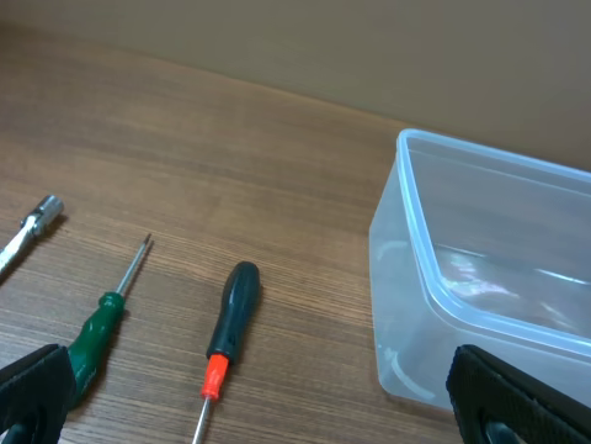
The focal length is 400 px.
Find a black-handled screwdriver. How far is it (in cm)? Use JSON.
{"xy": [243, 284], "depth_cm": 26.9}
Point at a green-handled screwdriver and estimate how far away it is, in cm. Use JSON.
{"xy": [89, 345], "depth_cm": 22.1}
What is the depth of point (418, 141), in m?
0.32
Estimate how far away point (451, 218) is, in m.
0.36
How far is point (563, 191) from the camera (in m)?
0.33
